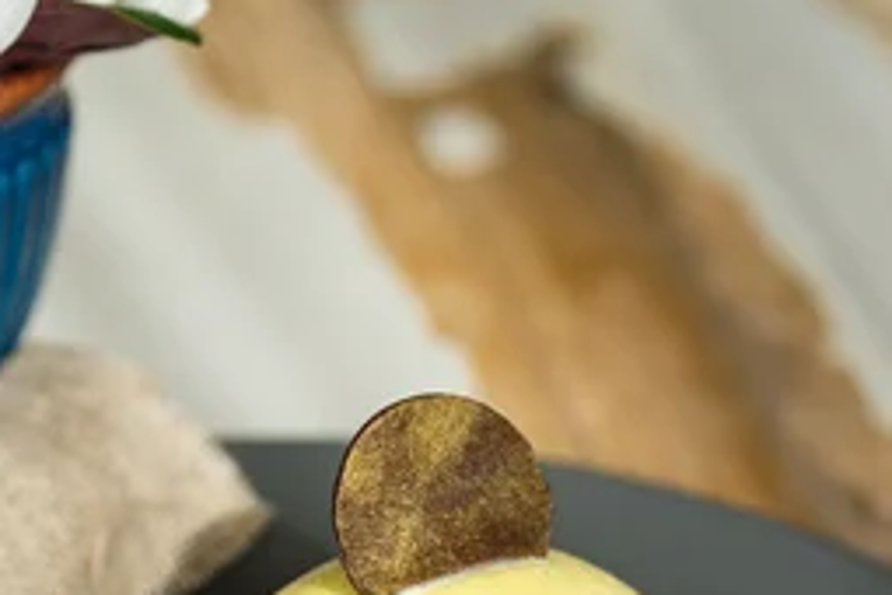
Checking the spot at (x=809, y=215) against the spot at (x=487, y=516), the farther from the camera turns out to be the spot at (x=809, y=215).
Along the camera's viewing axis, the beige linen napkin at (x=47, y=530) is five hundred ninety-six millimetres out.
Going straight from the chocolate disc garnish at (x=439, y=495) to the beige linen napkin at (x=47, y=530) covers seventy-nine millimetres.
The real-world distance between the spot at (x=809, y=215) and the spot at (x=711, y=376) is approximately seventy-two millimetres.
